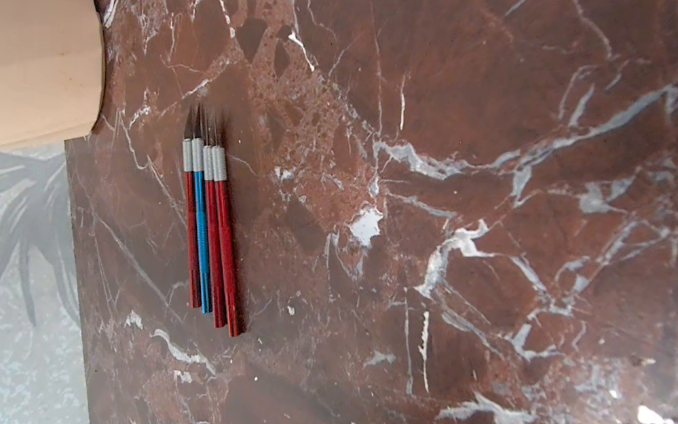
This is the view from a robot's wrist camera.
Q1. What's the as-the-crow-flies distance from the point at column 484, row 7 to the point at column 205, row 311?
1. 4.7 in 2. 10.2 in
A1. 2

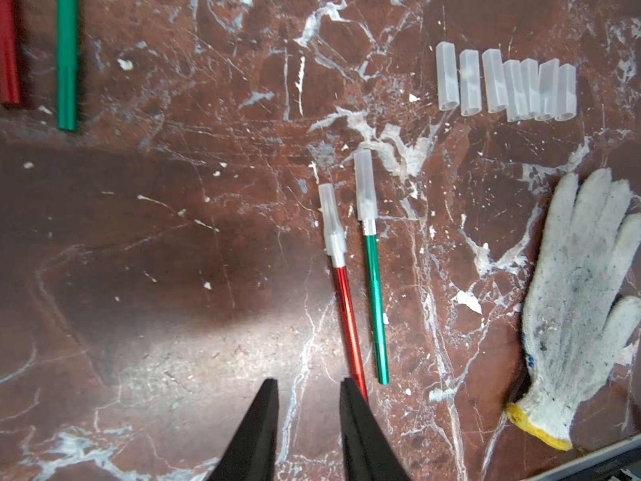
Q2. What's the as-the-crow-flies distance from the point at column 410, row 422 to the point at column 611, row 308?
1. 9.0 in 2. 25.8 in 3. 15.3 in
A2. 1

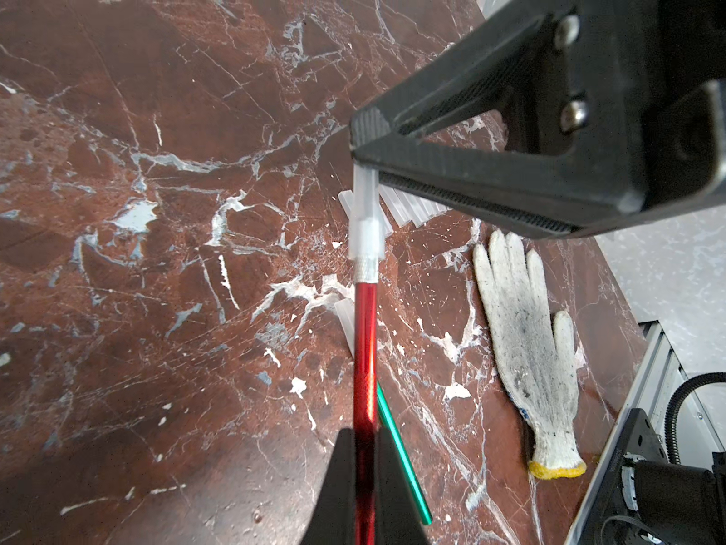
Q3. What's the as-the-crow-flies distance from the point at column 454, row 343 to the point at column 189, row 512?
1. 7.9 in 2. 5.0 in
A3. 1

